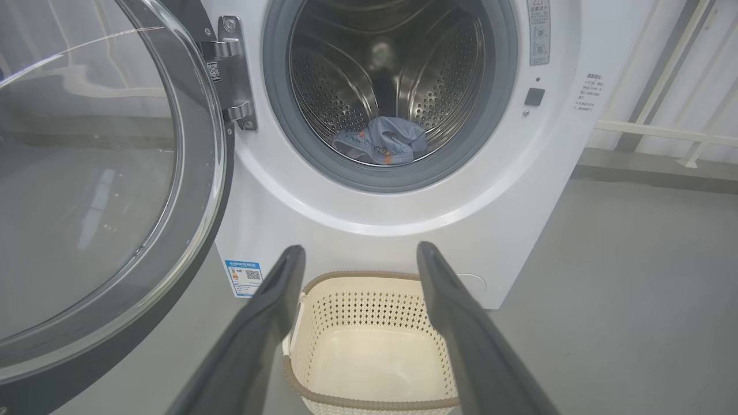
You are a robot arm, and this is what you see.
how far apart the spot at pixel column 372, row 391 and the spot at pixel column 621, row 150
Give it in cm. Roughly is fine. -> approx. 167 cm
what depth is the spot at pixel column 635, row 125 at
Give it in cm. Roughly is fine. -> approx. 125 cm
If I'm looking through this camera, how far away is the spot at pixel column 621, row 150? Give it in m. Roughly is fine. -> approx. 1.38 m
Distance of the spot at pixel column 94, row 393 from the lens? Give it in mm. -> approx. 429 mm
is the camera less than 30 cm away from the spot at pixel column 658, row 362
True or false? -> false
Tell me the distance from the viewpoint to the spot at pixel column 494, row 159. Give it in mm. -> approx. 428 mm
